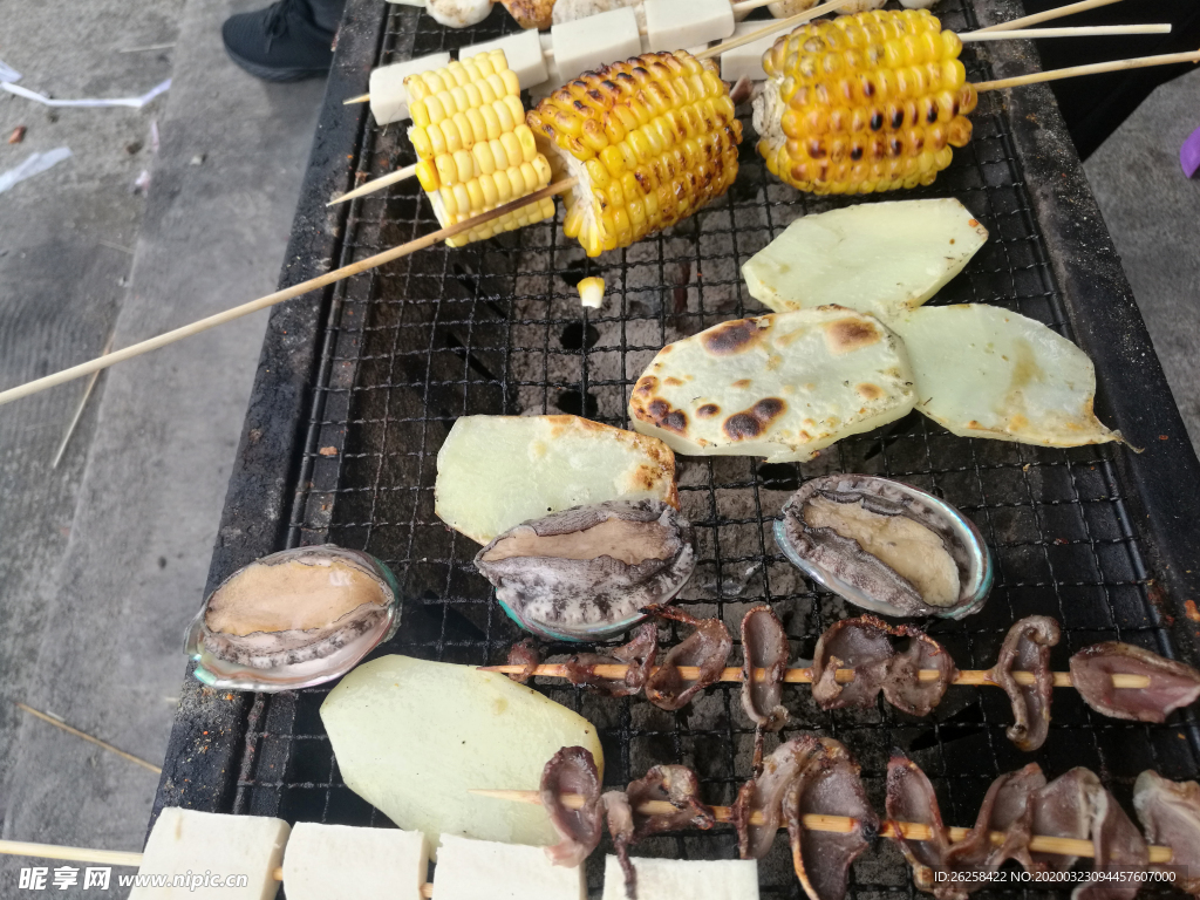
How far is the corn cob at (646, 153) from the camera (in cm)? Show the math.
Edge pixels: (538, 145), (723, 82)
True size ≈ 6.2 cm
Apparent size = √((723 - 538)² + (145 - 82)²) = 195 px
Focal length ≈ 930 px
Distance = focal length · true size / apparent size = 930 · 6.2 / 195 = 29.6 cm
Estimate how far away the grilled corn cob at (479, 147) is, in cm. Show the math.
Edge pixels: (449, 62), (506, 230)
True size ≈ 5.7 cm
Apparent size = √((506 - 449)² + (230 - 62)²) = 177 px
Distance = focal length · true size / apparent size = 930 · 5.7 / 177 = 29.9 cm
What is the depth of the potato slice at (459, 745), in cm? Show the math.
Edge pixels: (319, 711), (555, 830)
True size ≈ 6.2 cm
Apparent size = √((555 - 319)² + (830 - 711)²) = 264 px
Distance = focal length · true size / apparent size = 930 · 6.2 / 264 = 21.8 cm
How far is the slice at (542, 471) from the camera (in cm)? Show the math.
Edge pixels: (435, 484), (675, 460)
True size ≈ 6.6 cm
Apparent size = √((675 - 435)² + (484 - 460)²) = 241 px
Distance = focal length · true size / apparent size = 930 · 6.6 / 241 = 25.5 cm
